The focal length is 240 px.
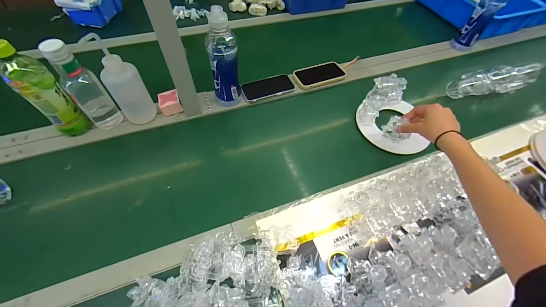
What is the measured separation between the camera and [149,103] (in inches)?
22.84

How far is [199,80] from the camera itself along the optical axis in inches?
34.26

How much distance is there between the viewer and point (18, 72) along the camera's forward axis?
1.434ft

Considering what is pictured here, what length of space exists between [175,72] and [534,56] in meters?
1.548

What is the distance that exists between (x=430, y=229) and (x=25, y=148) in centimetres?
87.0

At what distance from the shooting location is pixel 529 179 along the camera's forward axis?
558mm

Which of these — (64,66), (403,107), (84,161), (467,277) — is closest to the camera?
(467,277)

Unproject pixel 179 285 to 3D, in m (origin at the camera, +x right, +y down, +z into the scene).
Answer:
(-0.142, 0.201, 0.360)

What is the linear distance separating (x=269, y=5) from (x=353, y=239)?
2.856 feet

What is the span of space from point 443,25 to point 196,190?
57.30 inches

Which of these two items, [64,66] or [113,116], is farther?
[113,116]

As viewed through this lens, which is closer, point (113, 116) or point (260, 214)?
point (260, 214)

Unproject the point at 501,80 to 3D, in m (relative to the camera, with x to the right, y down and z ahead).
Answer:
(0.633, -0.202, 0.657)

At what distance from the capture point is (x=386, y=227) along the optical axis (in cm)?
39.3

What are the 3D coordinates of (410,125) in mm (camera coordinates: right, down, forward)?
(283, -59, 489)

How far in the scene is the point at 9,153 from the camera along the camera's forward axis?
51.2 cm

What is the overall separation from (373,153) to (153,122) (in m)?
0.576

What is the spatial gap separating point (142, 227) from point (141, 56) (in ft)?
1.623

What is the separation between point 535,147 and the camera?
598 millimetres

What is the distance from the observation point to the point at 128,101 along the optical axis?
542mm

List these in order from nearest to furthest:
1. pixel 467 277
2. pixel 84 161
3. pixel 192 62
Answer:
1. pixel 467 277
2. pixel 84 161
3. pixel 192 62

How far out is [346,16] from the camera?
1166 mm

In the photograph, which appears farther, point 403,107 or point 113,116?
point 403,107
